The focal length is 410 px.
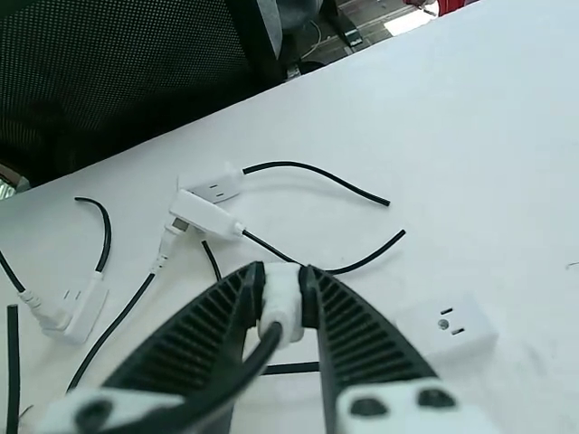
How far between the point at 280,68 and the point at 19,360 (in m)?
0.49

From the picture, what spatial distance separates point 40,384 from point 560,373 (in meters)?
0.34

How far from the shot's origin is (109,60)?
1.694ft

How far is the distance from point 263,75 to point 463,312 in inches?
19.36

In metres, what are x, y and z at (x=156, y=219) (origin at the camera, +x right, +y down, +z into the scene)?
(-0.125, 0.002, 0.363)

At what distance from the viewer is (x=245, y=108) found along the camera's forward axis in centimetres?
41.6

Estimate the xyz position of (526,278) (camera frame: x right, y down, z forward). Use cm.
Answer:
(13.5, 3.6, 24.3)

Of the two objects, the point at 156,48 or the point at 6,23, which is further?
the point at 156,48

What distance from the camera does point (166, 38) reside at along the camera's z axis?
52.4 centimetres

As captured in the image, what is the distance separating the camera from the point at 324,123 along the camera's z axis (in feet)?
1.21

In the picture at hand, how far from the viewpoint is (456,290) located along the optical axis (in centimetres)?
25.1

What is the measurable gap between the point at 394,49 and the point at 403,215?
196mm

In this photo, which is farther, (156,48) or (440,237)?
(156,48)

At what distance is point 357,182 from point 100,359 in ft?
0.76

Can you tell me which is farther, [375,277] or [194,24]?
[194,24]

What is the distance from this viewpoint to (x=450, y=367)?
227 mm

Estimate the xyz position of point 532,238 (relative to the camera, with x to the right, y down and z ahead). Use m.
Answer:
(0.146, 0.013, 0.255)

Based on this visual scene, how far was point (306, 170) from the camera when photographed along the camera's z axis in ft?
1.13

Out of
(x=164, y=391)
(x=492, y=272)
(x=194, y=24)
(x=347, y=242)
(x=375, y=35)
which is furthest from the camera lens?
(x=375, y=35)

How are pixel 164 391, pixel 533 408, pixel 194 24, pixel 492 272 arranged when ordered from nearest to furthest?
pixel 164 391
pixel 533 408
pixel 492 272
pixel 194 24

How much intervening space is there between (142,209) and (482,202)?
0.937 ft

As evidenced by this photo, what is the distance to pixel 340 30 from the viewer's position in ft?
4.70

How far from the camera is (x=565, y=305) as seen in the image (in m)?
0.23
